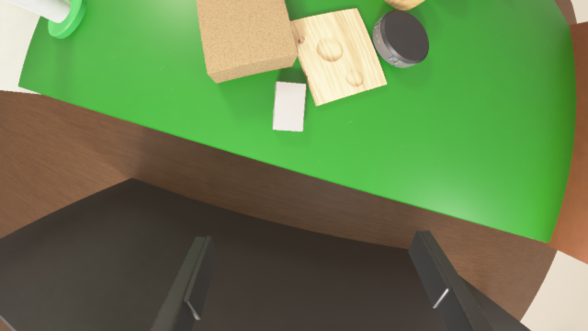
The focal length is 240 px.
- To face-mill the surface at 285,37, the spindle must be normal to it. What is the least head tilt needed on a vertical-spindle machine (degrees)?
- 0°
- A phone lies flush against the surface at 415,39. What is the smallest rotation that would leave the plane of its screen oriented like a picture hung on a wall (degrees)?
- 90°
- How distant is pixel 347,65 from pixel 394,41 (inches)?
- 3.0 inches
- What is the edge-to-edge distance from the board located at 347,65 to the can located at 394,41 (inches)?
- 0.2 inches
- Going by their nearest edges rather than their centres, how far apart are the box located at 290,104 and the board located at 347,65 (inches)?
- 0.3 inches
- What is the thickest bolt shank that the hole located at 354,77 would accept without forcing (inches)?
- 1.0 inches
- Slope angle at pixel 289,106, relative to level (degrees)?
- 0°
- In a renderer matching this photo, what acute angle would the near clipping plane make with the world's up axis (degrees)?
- 79°
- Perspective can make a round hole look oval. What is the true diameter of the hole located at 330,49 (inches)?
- 1.4 inches
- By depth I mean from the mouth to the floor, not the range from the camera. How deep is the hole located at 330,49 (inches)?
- 0.3 inches
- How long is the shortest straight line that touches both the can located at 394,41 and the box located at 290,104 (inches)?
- 4.8 inches
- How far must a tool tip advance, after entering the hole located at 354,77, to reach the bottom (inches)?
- 0.2 inches
